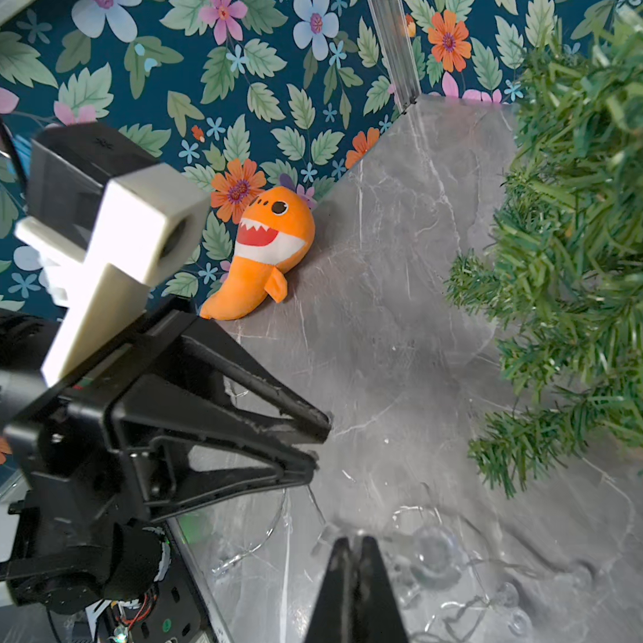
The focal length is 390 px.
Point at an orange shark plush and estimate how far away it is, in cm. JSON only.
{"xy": [275, 227], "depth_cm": 53.4}
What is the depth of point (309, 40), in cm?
62.2
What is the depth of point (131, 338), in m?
0.173
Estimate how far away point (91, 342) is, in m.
0.154
